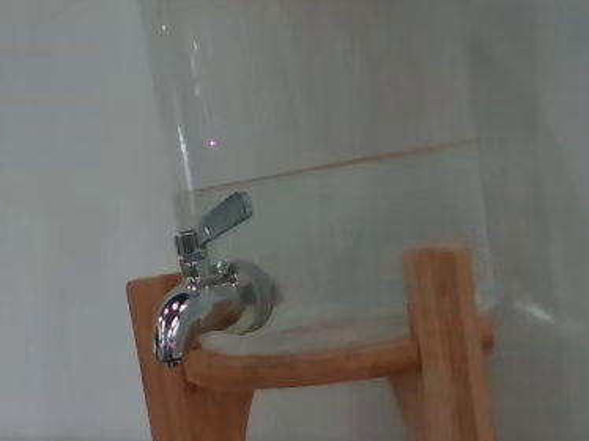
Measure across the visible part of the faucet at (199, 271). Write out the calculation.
True size ≈ 4.6 cm
Endpoints: (182, 232), (225, 328)
Size in the image = √((225 - 182)² + (328 - 232)²) = 105 px
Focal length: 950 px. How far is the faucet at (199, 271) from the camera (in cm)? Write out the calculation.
Depth = focal length × true size / size in the image = 950 × 4.6 / 105 = 41.6 cm
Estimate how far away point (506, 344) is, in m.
0.541
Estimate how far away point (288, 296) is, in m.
0.424
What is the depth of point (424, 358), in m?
0.398
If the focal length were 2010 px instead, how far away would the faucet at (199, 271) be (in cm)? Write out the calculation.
Depth = focal length × true size / size in the image = 2010 × 4.6 / 105 = 88.1 cm
